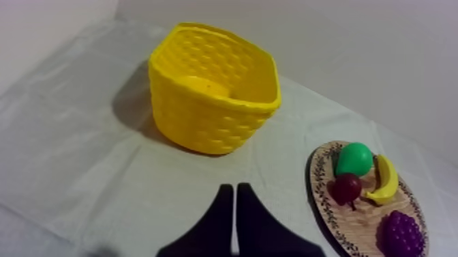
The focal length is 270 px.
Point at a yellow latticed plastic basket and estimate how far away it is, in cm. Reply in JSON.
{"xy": [212, 111], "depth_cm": 32.7}
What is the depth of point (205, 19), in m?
0.645
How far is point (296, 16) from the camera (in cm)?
60.5
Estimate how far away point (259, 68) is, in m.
0.483
